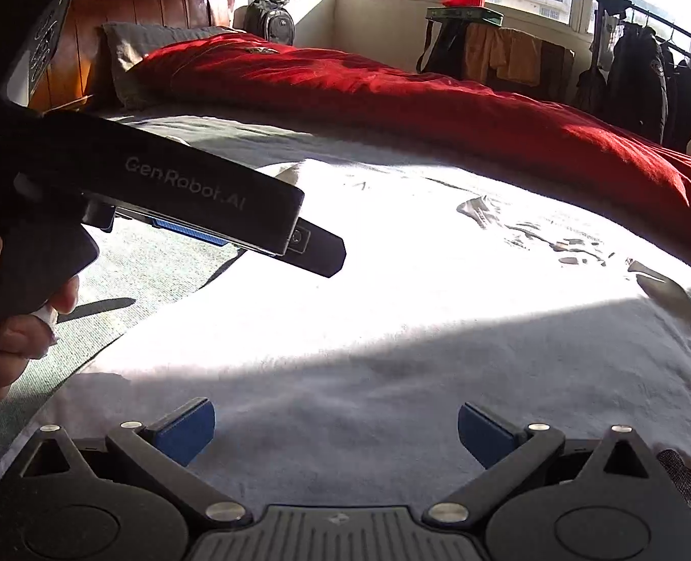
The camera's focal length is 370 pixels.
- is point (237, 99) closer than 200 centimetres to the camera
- yes
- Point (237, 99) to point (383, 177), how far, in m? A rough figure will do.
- 0.53 metres
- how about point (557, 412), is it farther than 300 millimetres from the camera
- no
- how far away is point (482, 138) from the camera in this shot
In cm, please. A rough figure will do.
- 60 centimetres
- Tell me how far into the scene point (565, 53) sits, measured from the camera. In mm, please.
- 1310 millimetres
